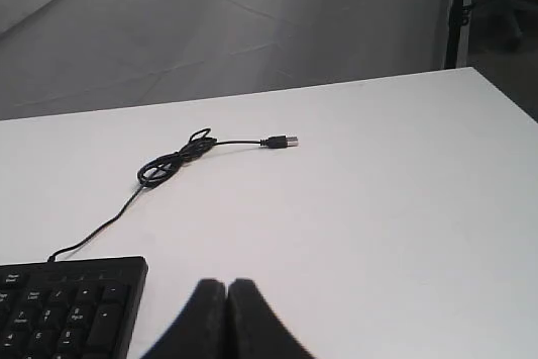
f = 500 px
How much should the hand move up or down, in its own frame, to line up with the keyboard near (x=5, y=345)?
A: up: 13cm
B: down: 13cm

B

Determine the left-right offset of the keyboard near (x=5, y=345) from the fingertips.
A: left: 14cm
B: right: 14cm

A

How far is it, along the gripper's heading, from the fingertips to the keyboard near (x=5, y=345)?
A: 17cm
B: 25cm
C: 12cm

A

